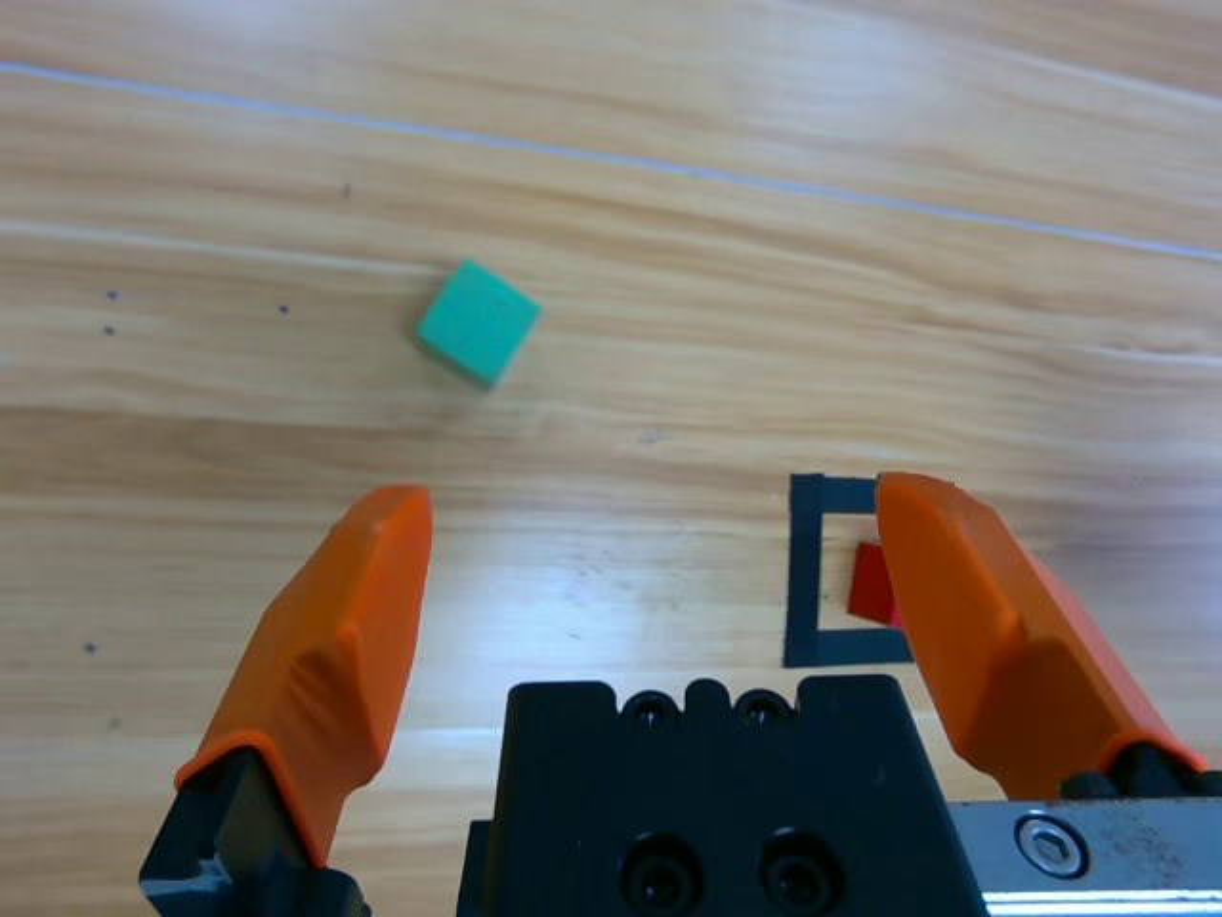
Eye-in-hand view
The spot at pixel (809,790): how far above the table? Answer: Its height is 301 millimeters.
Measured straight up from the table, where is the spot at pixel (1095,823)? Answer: It's 307 millimeters up.
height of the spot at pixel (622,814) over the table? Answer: It's 299 millimeters up.
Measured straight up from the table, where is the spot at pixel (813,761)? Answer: It's 299 millimeters up.
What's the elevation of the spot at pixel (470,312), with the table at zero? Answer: It's 40 millimeters up.
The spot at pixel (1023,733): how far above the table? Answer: It's 284 millimeters up.
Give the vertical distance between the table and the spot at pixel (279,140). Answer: Its height is 0 millimeters.
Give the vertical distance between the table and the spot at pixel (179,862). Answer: Its height is 287 millimeters.
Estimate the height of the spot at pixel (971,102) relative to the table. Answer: Its height is 0 millimeters.
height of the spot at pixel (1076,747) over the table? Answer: It's 293 millimeters up.
